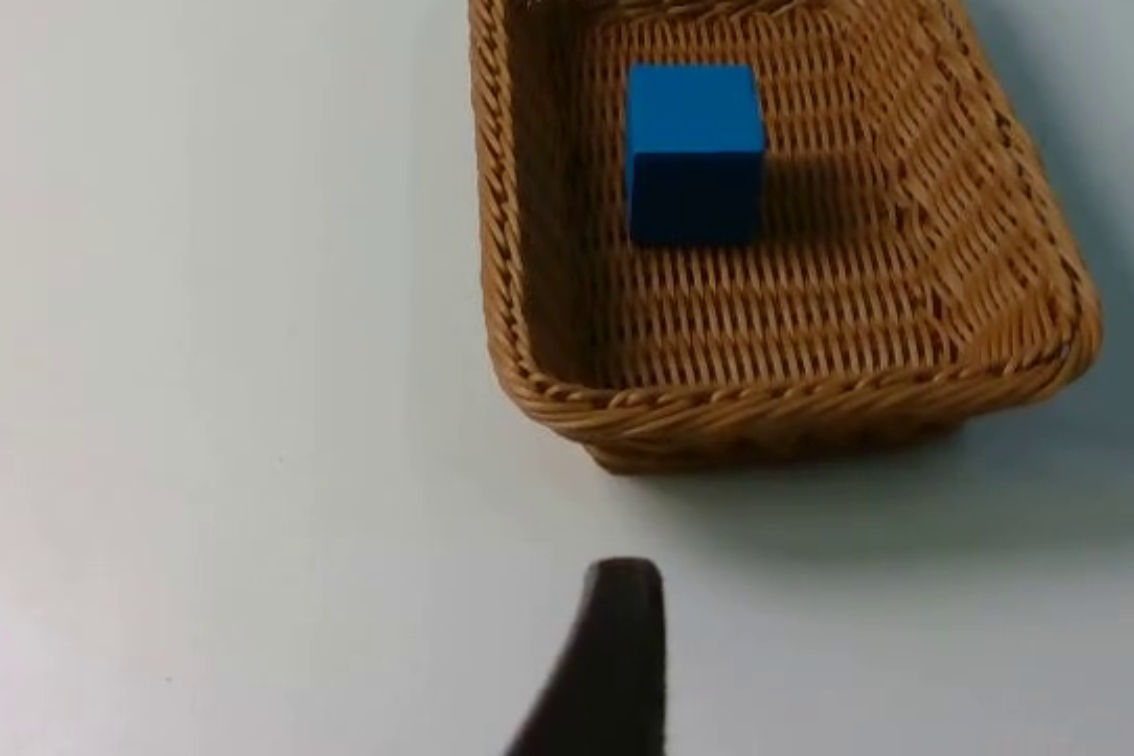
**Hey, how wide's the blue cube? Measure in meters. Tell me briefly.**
I'd say 0.050 m.

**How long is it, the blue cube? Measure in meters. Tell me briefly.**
Best guess, 0.072 m.

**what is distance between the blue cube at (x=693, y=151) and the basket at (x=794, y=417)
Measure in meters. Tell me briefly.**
0.121 m

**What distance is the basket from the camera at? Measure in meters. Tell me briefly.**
It's roughly 0.396 m from the lens.

